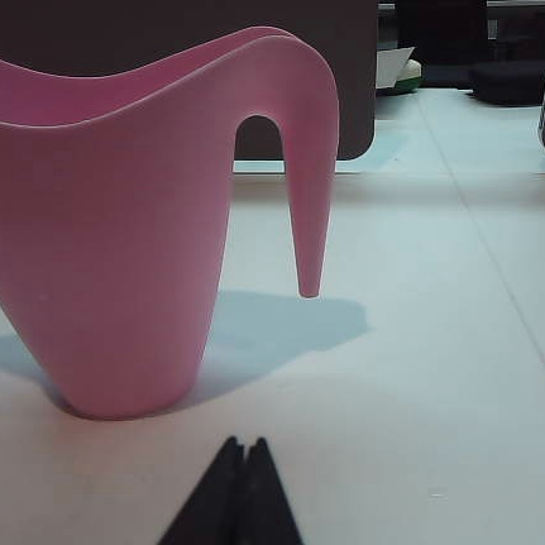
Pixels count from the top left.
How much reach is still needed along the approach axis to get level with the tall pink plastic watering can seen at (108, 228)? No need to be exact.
About 17 centimetres
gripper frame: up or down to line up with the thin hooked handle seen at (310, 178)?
Down
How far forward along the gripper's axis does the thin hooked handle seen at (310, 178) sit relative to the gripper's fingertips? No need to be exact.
About 23 centimetres
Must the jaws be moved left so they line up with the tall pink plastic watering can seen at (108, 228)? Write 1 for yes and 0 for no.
1
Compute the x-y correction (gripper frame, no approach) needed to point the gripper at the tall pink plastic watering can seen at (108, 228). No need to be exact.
Left 8 centimetres and down 5 centimetres
